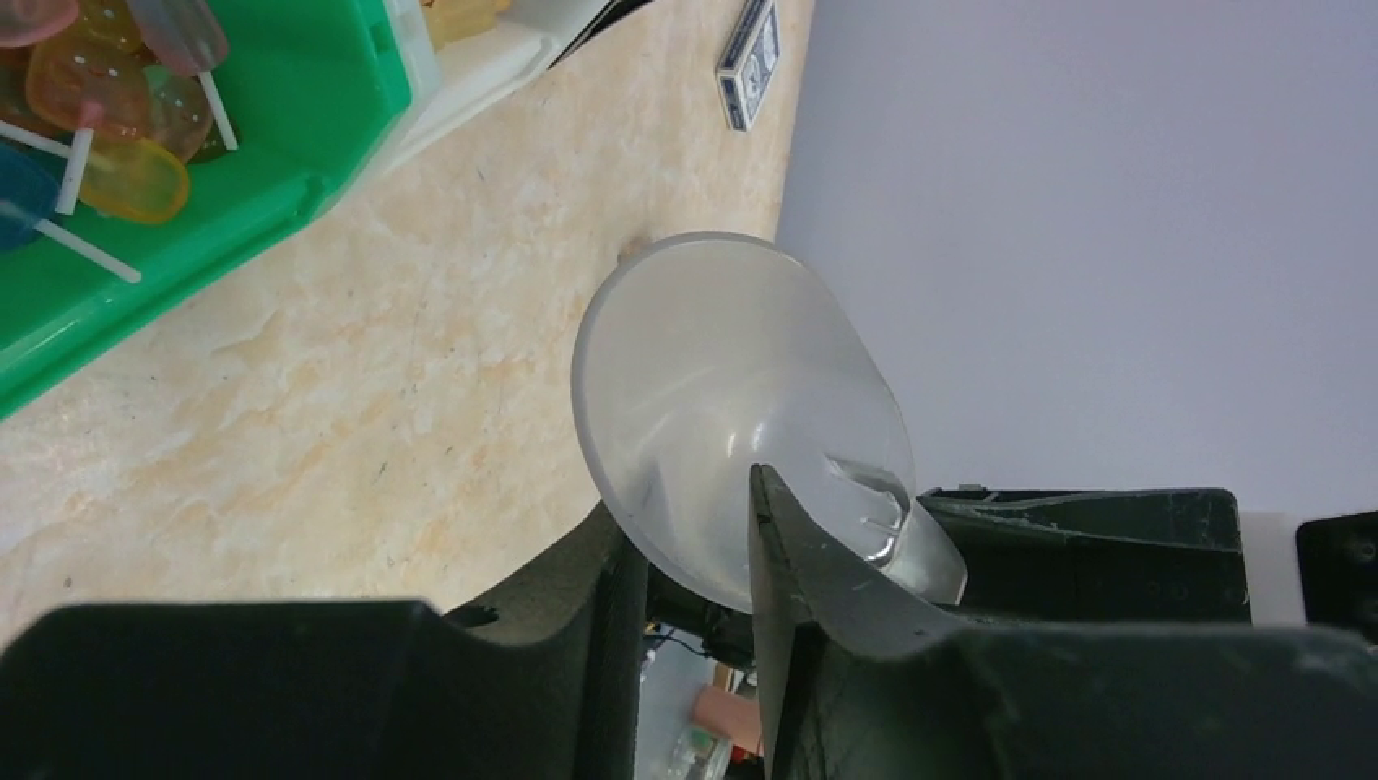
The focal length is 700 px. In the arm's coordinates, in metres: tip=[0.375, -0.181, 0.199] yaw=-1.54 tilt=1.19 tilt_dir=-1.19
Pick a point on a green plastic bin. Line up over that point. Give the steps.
Green plastic bin: at (312, 73)
Spot straight below the gripper: (142, 331)
Gap right in the picture ≈ 0.030 m
Gap up in the picture ≈ 0.071 m
Picture right, in the arm's axes = (cos(yaw), sin(yaw)) = (cos(-1.54), sin(-1.54)) = (0.031, -1.000)
Picture up, in the arm's axes = (-sin(yaw), cos(yaw)) = (1.000, 0.031)
Move = gap right × picture right + gap up × picture up = 0.030 × (0.031, -1.000) + 0.071 × (1.000, 0.031) = (0.072, -0.028) m
Goal = tip + move = (0.375, -0.181) + (0.072, -0.028) = (0.447, -0.209) m
Distance to move = √(0.072² + (-0.028)²) = 0.077 m
Lined up already (within 0.02 m)? 0.077 ≥ 0.02, so no
